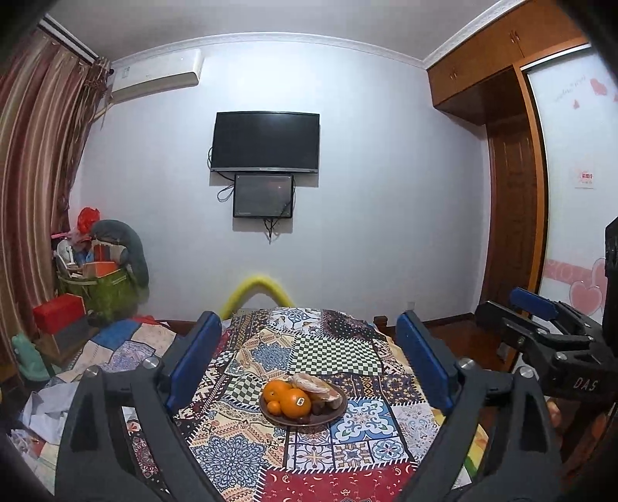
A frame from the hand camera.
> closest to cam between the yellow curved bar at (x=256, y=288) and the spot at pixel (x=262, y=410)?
the spot at pixel (x=262, y=410)
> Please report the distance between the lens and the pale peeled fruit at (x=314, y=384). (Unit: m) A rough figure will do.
0.42 m
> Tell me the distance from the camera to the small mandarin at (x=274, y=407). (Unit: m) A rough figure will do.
0.40 m
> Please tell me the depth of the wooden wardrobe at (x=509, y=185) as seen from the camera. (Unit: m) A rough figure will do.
1.50 m
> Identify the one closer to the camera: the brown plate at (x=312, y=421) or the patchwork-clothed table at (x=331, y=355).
the brown plate
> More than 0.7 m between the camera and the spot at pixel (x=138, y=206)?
yes
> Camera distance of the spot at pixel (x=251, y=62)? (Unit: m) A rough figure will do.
1.39 m
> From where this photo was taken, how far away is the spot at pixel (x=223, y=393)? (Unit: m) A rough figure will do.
0.45 m
